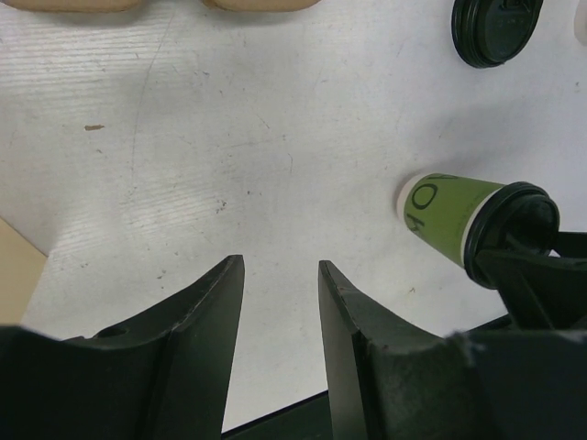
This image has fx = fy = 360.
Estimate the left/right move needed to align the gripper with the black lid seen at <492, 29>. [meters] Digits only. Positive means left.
-0.184

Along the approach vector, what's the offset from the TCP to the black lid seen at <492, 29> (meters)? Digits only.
0.266

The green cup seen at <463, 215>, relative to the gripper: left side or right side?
right

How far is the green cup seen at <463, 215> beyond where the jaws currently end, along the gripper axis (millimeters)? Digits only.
101

